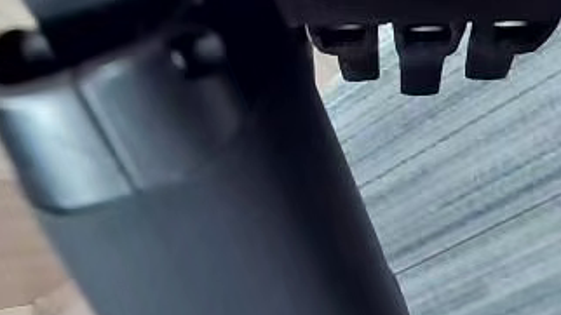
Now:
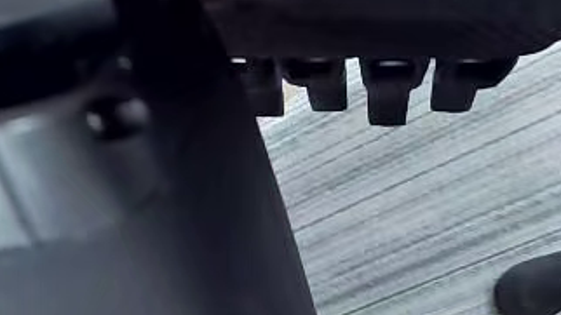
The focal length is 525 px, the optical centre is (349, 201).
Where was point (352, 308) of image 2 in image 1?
[465, 237]
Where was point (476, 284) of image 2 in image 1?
out of view
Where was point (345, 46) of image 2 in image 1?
on the gripper
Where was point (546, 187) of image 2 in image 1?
out of view
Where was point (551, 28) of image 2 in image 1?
on the gripper
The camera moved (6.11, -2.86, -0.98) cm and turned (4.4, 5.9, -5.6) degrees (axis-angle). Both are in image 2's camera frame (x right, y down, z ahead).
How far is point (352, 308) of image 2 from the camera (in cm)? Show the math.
Same point in image 1: (465, 237)
Lens distortion: small
Without the rotation = (465, 237) rotated by (-4.4, -5.9, 5.6) degrees = (404, 285)
Parallax in x = 404 − 352 = 52 px
Pixels from centre = 404 − 349 = 55 px
Depth = (focal length × move right − pixels from centre × move ahead) / parallax = (525 × 6.11 − 55 × (-0.98)) / 52 = (3207.75 − (-53.9)) / 52 = 3261.65 / 52 = 62.7 cm
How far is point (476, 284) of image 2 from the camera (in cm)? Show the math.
Same point in image 1: out of view, so can't triangulate
Depth ≈ 57.7 cm
